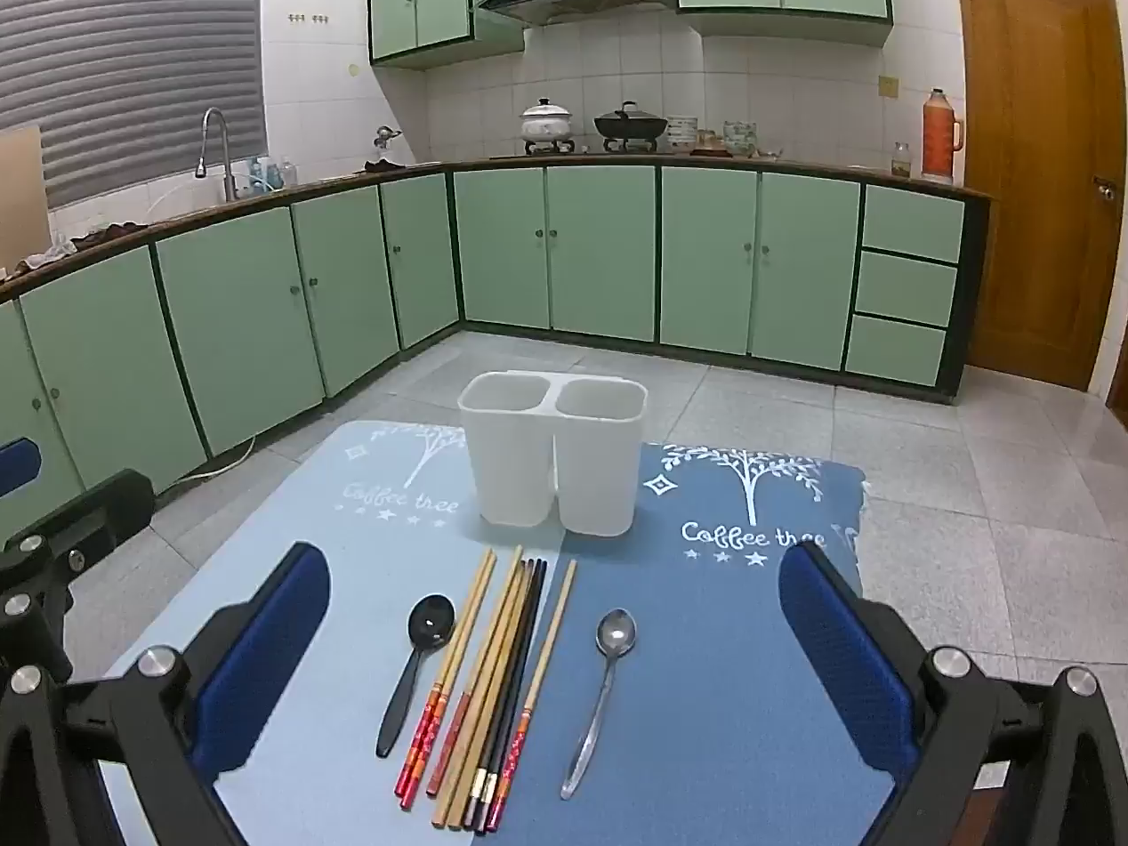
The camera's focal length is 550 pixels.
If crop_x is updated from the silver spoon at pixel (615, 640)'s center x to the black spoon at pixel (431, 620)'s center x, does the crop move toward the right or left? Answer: left
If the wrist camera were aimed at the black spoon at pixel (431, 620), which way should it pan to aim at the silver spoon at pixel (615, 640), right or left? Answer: right
